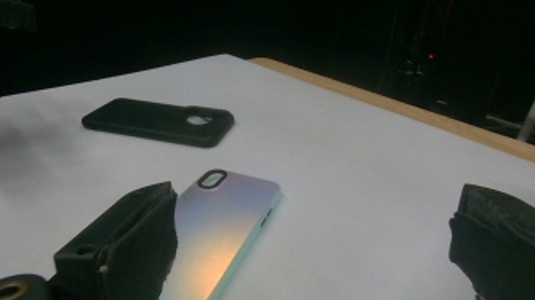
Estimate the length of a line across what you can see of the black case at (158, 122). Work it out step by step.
Actual size ≈ 16.7 cm
Endpoints: (87, 114), (227, 130)
Apparent size = √((227 - 87)² + (130 - 114)²) = 141 px
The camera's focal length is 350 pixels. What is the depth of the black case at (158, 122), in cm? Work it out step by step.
Depth = focal length · actual size / apparent size = 350 · 16.7 / 141 = 41.5 cm
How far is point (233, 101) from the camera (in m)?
0.483
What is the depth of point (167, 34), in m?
1.178
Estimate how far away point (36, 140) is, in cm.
36.9
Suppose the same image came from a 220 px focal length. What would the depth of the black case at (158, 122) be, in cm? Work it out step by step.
Depth = focal length · actual size / apparent size = 220 · 16.7 / 141 = 26.1 cm
